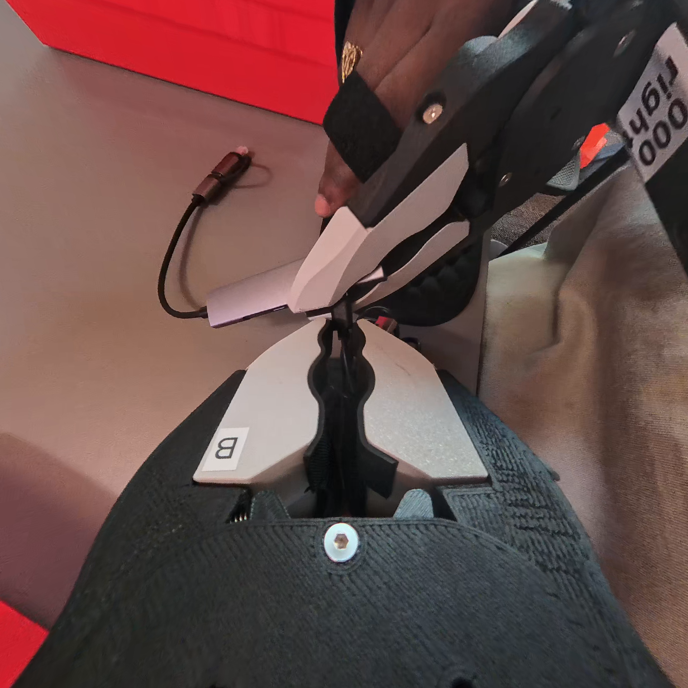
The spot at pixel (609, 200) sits 20 centimeters from the camera.
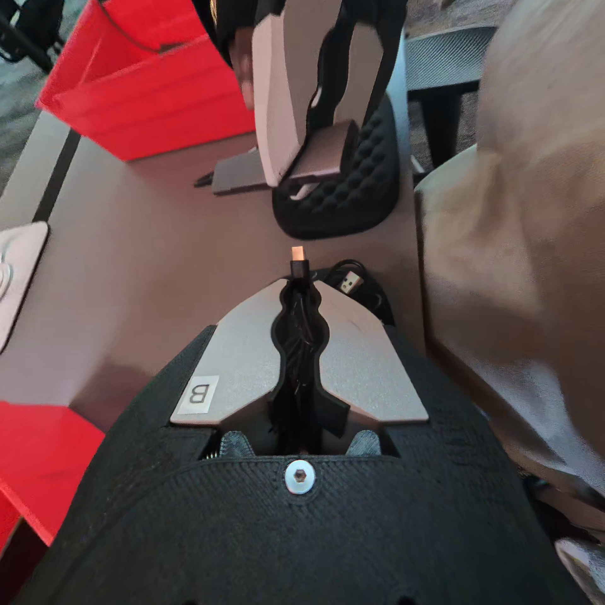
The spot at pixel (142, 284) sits 31 centimeters from the camera.
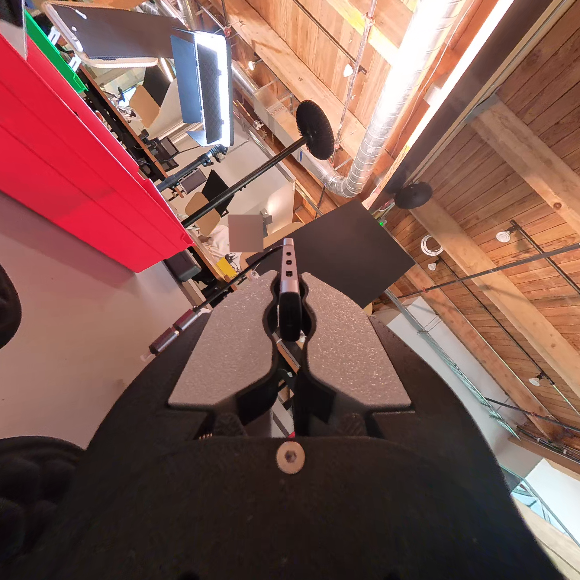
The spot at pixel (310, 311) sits 10 centimeters from the camera.
